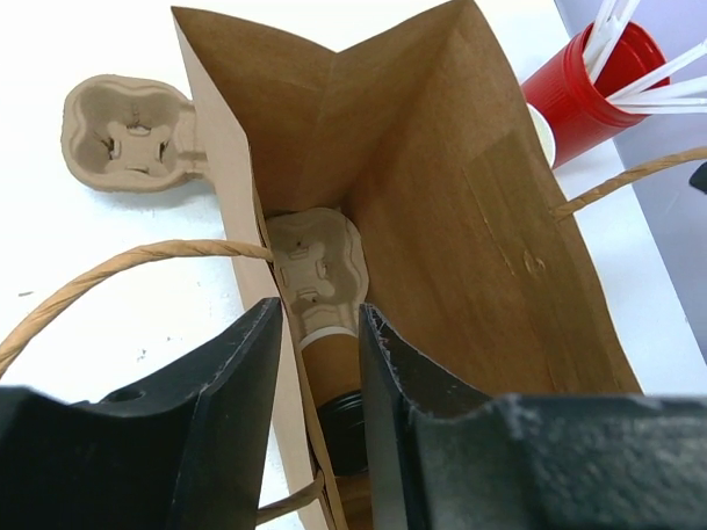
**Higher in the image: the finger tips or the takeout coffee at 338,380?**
the finger tips

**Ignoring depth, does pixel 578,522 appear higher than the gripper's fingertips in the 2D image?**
no

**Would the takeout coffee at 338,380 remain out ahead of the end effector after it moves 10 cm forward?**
no

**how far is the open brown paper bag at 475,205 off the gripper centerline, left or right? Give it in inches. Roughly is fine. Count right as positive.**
+3

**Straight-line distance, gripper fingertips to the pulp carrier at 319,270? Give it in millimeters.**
288

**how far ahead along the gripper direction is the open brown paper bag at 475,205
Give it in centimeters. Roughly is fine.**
8

